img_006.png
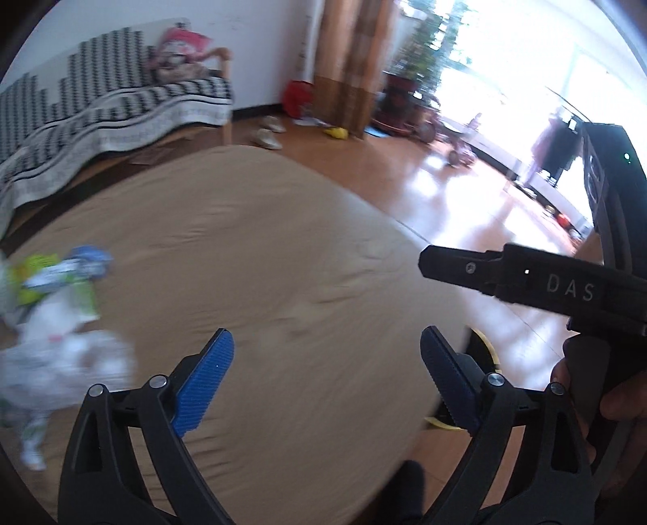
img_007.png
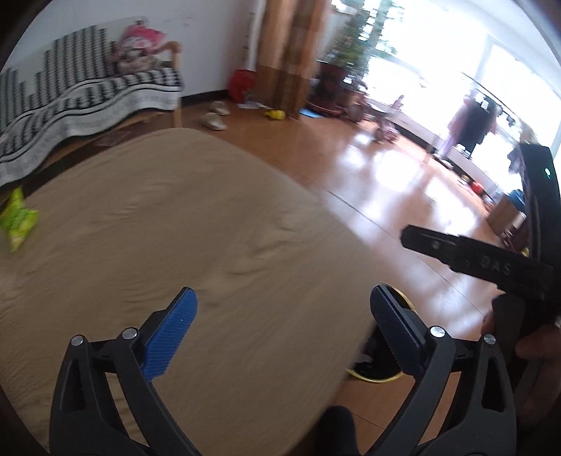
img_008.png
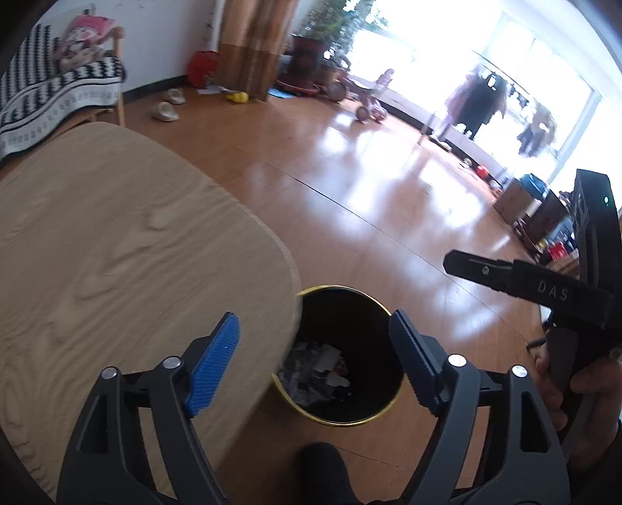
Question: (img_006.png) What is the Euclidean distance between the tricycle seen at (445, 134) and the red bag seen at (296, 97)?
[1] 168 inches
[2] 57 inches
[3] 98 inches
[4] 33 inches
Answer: 2

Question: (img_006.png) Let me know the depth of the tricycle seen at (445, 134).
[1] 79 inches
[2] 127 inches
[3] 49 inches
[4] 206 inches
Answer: 1

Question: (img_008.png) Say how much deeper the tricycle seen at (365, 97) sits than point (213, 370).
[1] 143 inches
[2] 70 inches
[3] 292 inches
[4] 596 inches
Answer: 2

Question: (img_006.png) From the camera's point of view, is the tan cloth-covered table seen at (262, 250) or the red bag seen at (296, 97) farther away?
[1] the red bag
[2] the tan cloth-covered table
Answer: 1

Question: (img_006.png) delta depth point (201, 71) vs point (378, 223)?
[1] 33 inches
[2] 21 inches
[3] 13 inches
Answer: 2

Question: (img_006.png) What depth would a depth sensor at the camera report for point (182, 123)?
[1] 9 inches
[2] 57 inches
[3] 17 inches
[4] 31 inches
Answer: 4

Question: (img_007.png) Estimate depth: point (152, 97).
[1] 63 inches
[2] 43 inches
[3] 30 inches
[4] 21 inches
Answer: 3

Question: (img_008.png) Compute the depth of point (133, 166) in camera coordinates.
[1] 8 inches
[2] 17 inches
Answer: 1

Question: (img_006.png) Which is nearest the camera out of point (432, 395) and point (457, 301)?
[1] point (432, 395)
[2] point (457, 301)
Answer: 1

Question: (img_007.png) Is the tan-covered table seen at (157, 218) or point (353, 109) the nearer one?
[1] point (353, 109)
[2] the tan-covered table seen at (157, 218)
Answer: 2

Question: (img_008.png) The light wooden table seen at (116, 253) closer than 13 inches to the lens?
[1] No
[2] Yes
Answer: 2

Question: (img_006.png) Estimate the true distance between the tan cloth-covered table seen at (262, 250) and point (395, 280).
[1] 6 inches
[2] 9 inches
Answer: 1

